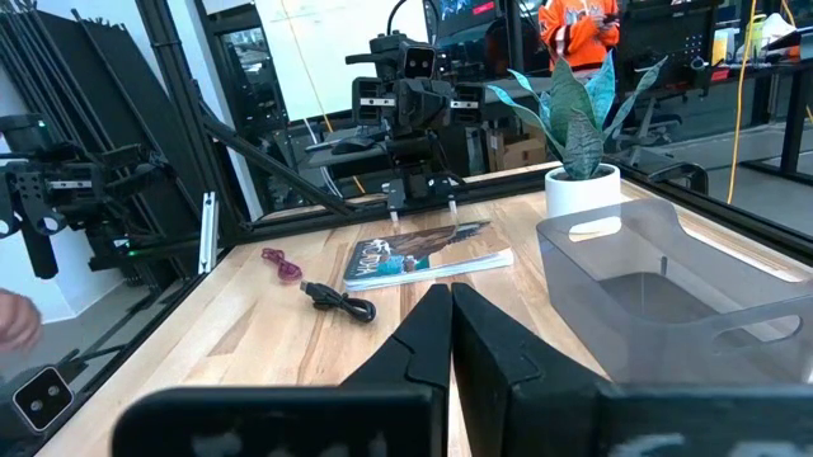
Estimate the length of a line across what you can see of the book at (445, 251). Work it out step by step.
True size: about 22.0 cm
Endpoints: (347, 268), (506, 241)
Apparent size = sqrt((506 - 347)^2 + (268 - 241)^2) = 161 px
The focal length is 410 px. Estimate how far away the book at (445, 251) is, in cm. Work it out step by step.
Depth = focal length * true size / apparent size = 410 * 22.0 / 161 = 56.0 cm
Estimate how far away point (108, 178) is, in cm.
69.2
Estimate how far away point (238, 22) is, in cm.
323.6
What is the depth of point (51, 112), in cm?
229.9
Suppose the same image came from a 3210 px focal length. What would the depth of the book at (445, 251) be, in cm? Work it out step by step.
Depth = focal length * true size / apparent size = 3210 * 22.0 / 161 = 438.6 cm
